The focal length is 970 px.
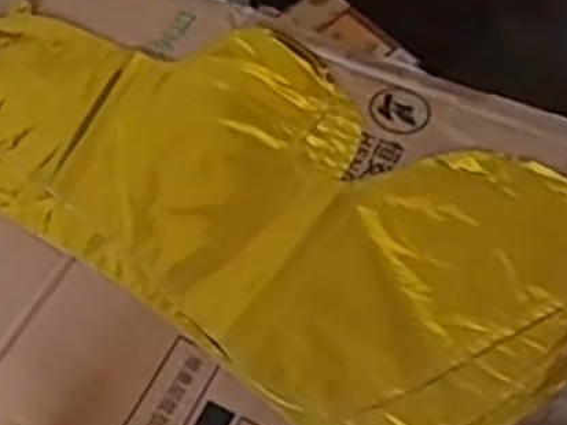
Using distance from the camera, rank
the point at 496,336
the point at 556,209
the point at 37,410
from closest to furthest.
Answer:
the point at 37,410 → the point at 496,336 → the point at 556,209

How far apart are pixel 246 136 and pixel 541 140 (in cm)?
18.7

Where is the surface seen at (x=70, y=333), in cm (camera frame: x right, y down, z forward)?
(-11.3, 6.4, 51.7)

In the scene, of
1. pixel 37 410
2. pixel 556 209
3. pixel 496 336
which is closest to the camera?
pixel 37 410

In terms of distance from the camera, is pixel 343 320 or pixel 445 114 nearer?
pixel 343 320

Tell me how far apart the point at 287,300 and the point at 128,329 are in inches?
3.50

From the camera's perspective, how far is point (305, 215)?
580mm

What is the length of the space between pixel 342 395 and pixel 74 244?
0.549 ft

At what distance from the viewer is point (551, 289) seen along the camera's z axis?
56.5 cm

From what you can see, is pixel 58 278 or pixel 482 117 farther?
pixel 482 117

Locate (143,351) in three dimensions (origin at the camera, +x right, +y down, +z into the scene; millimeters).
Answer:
(-74, 73, 514)

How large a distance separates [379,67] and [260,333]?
0.720 feet

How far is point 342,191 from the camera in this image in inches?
23.28

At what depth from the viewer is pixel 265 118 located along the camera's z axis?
617 millimetres

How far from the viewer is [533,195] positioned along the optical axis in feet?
1.974

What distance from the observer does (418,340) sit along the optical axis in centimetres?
53.7

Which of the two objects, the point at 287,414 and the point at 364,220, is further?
the point at 364,220

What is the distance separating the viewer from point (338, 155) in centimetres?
60.4

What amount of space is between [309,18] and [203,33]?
55.9 centimetres

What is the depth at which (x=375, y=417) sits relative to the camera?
509 millimetres

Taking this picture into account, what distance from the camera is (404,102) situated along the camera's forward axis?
638 mm

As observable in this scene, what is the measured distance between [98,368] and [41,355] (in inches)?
1.23

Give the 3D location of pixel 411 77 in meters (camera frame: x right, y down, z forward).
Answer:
(0.084, -0.090, 0.652)
